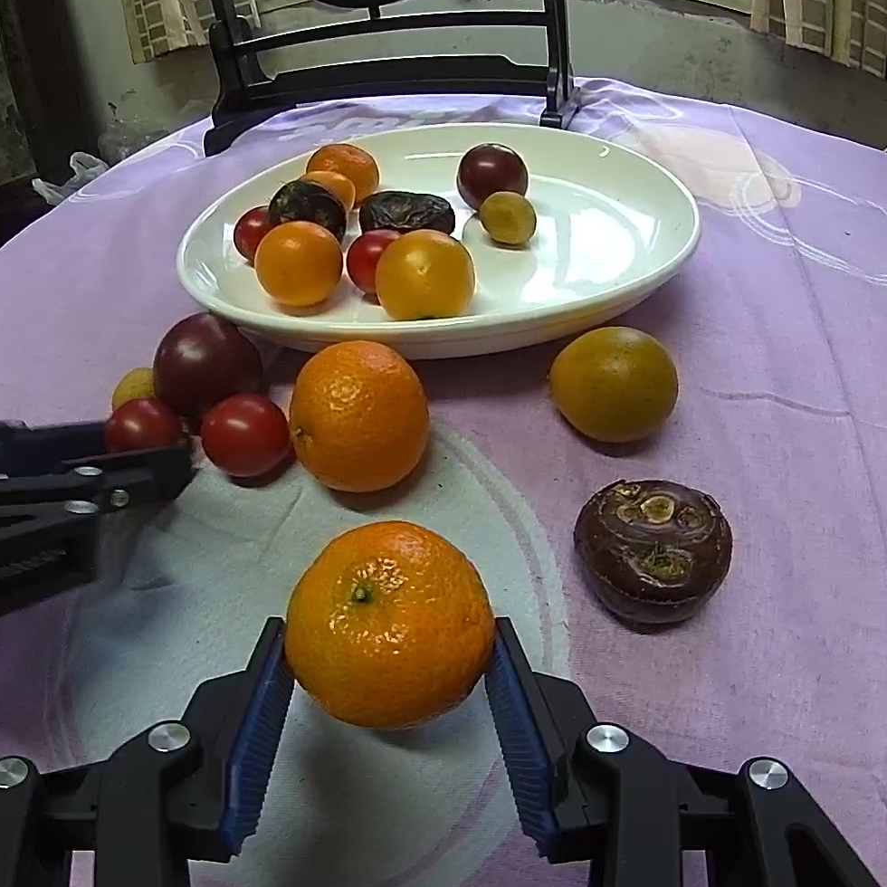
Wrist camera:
Query: Would pushing the tangerine @ x=389, y=616 toward the dark brown fruit @ x=651, y=543 send it rightward in this image?
A) yes B) no
Result: A
Query: An arrow in the image starts at the tangerine @ x=389, y=616 and ends at the dark brown fruit @ x=651, y=543. Ignoring vertical movement, which way does it point, right or left?
A) left B) right
Result: B
